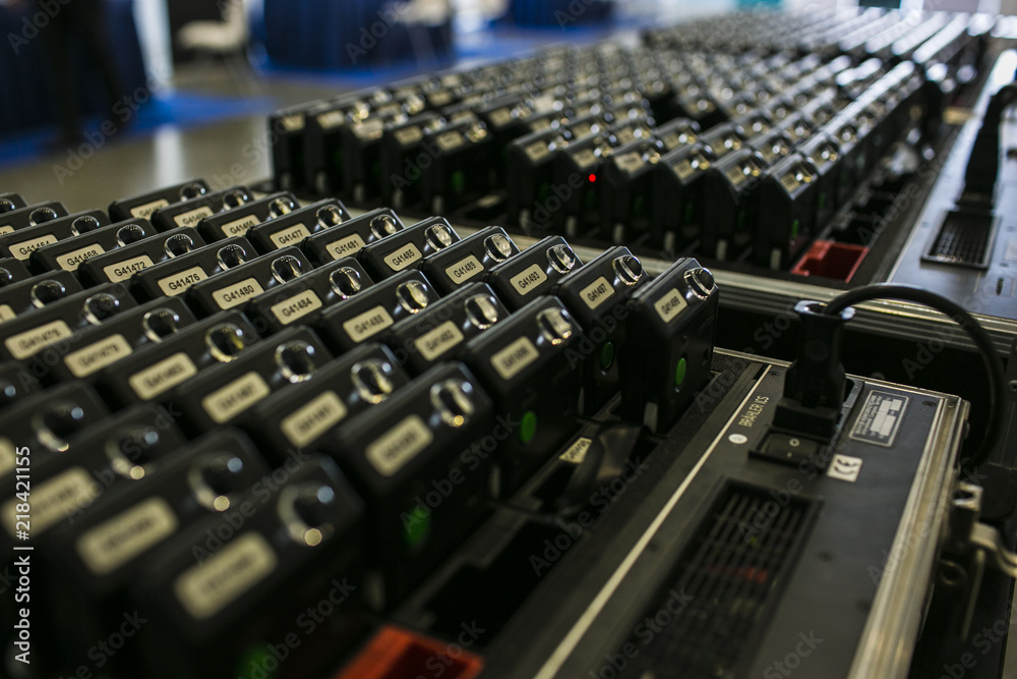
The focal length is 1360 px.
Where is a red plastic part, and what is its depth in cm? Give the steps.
Position in the image: (831, 261)
Endpoints: (794, 265), (868, 253)
Span in pixels = √((868 - 794)² + (265 - 253)²) = 75 px
Real span ≈ 5.0 cm
Depth = focal length × real span / span in pixels = 1360 × 5.0 / 75 = 90.7 cm
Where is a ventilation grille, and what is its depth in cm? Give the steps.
Position in the image: (963, 239)
Endpoints: (928, 260), (995, 220)
Span in pixels = √((995 - 928)² + (260 - 220)²) = 78 px
Real span ≈ 5.3 cm
Depth = focal length × real span / span in pixels = 1360 × 5.3 / 78 = 92.4 cm
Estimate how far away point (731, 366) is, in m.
0.649
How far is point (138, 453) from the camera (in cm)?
46.9
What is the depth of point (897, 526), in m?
0.528
